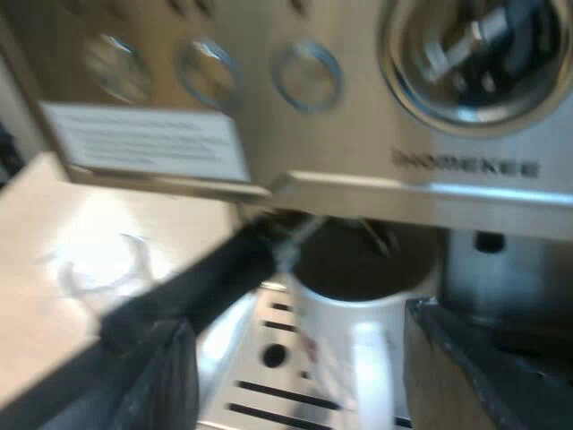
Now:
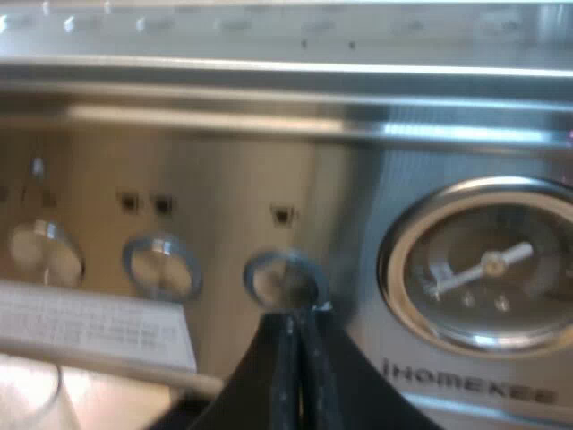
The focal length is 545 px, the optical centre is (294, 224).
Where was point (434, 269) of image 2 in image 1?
[429, 53]
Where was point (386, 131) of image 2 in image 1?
out of view
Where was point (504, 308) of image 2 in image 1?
[491, 88]
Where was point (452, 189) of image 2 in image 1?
out of view
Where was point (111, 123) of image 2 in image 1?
out of view
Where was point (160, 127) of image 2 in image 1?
out of view
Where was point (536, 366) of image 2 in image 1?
[519, 139]
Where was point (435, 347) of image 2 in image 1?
[434, 130]
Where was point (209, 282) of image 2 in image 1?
[248, 89]
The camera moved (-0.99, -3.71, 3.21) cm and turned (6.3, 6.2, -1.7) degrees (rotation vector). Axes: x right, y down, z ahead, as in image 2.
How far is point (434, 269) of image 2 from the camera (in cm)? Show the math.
Same point in image 1: (429, 53)
Lens distortion: small
Corrected for the turn = (429, 53) rotated by (-6.3, -6.2, 1.7) degrees = (369, 123)
Parallax in y = 123 - 269 = -146 px
Pixels from centre = 123 - 224 = -101 px
Depth = (focal length * move down - pixels from centre * move ahead) / parallax = (545 * (-3.71) - (-101) * 3.21) / (-146) = (-2021.95 - (-324.21)) / (-146) = -1697.74 / (-146) = 11.6 cm
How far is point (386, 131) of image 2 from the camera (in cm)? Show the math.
Same point in image 1: out of view, so can't triangulate
Estimated depth ≈ 10.1 cm
